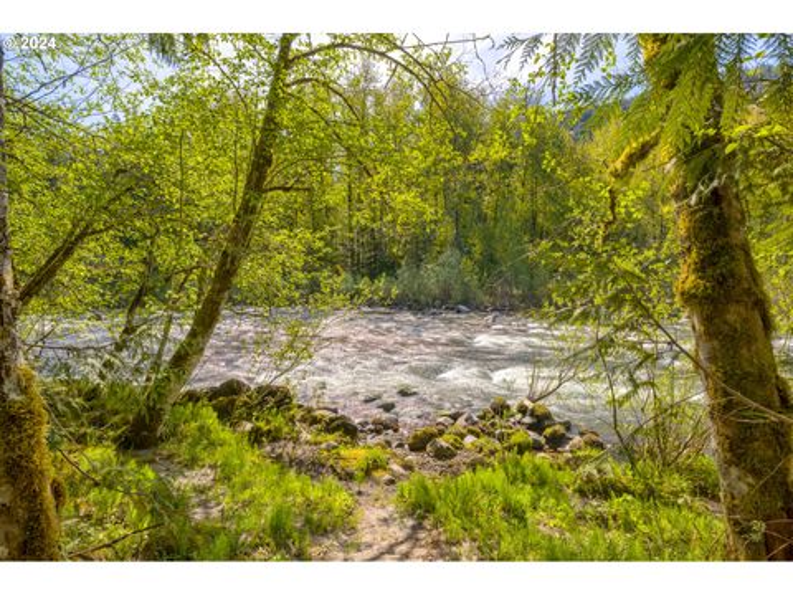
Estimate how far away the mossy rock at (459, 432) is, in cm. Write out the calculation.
Edge pixels: (444, 433), (475, 438)
Physical size ~ 35.8 cm
Size in pixels = sqrt((475 - 444)**2 + (438 - 433)**2) = 31 px
Focal length ~ 470 px
Distance = focal length * physical size / size in pixels = 470 * 35.8 / 31 = 542.8 cm
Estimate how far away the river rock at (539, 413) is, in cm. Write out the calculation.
Edge pixels: (529, 415), (552, 415)
Physical size ~ 28.9 cm
Size in pixels = 552 - 529 = 23 px
Distance = focal length * physical size / size in pixels = 470 * 28.9 / 23 = 590.6 cm
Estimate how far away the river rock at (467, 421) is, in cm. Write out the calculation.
Edge pixels: (454, 423), (477, 419)
Physical size ~ 28.2 cm
Size in pixels = sqrt((477 - 454)**2 + (423 - 419)**2) = 23 px
Distance = focal length * physical size / size in pixels = 470 * 28.2 / 23 = 576.3 cm
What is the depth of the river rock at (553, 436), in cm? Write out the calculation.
Edge pixels: (541, 435), (567, 435)
Physical size ~ 29.1 cm
Size in pixels = 567 - 541 = 26 px
Distance = focal length * physical size / size in pixels = 470 * 29.1 / 26 = 526.0 cm
